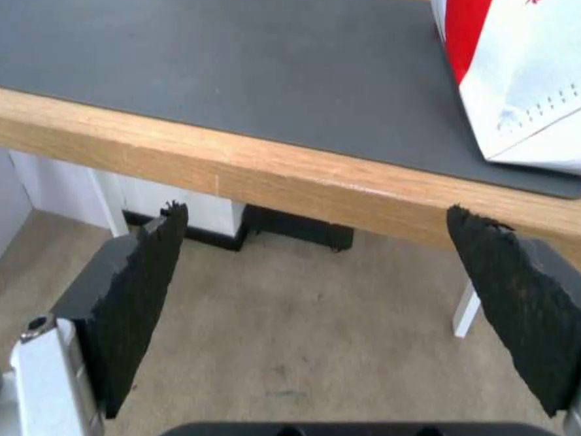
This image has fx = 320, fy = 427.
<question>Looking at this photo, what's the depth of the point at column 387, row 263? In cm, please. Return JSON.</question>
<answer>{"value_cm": 125.2}</answer>
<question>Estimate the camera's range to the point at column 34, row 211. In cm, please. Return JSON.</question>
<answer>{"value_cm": 140.9}</answer>
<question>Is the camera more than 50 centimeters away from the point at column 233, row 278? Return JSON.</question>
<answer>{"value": true}</answer>
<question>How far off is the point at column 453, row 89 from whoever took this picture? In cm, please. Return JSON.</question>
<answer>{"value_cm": 27.1}</answer>
